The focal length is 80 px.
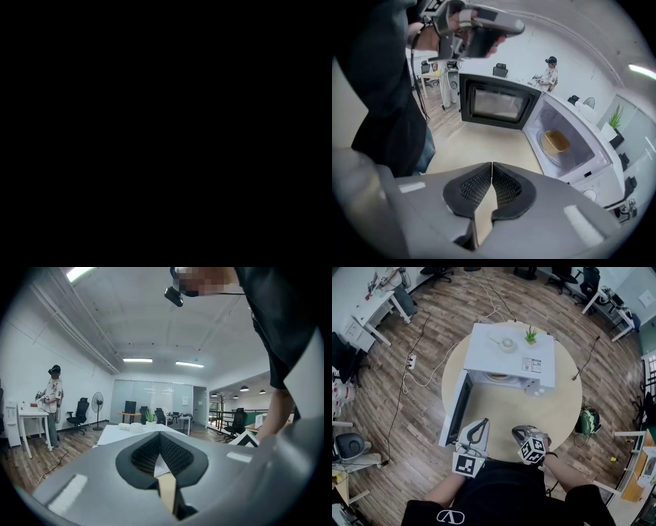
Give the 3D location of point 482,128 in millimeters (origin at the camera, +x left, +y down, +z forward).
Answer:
(61, 1, 407)

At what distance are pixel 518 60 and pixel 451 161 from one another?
310.0cm

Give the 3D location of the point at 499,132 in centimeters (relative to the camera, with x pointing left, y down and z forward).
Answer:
(-2.6, 2.3, 40.6)

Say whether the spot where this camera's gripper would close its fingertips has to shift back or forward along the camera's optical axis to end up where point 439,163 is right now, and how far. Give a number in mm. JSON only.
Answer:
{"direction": "forward", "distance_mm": 128}

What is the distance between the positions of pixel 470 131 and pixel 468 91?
0.620 feet

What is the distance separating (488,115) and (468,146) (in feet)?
0.606

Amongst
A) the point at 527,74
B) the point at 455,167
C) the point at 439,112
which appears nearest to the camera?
the point at 455,167

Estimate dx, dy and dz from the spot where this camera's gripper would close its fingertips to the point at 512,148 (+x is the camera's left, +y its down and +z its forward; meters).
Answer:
(-0.094, 0.046, 0.238)

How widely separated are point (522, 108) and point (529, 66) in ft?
8.985

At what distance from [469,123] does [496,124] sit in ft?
0.498

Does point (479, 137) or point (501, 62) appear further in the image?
point (501, 62)

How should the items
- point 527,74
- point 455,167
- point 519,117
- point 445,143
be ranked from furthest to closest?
point 527,74
point 519,117
point 445,143
point 455,167

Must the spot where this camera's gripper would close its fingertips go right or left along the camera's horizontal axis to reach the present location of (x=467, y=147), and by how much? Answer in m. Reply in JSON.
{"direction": "left", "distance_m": 0.110}

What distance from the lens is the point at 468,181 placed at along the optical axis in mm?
62

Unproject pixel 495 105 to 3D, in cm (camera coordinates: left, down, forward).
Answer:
(-0.6, -10.7, 35.4)

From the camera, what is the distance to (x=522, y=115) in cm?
37.2

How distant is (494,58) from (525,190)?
3.246m

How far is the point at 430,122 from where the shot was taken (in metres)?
1.403

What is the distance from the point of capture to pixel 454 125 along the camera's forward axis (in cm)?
149.2

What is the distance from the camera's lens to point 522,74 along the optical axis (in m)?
2.222

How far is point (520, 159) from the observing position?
1.012 feet

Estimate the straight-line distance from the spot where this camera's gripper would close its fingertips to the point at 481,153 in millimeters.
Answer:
210

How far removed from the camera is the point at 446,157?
0.258 metres

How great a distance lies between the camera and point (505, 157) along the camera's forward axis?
1.016ft

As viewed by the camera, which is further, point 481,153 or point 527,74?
point 527,74

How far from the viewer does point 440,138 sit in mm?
1216

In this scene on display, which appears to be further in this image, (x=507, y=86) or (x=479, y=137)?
(x=479, y=137)
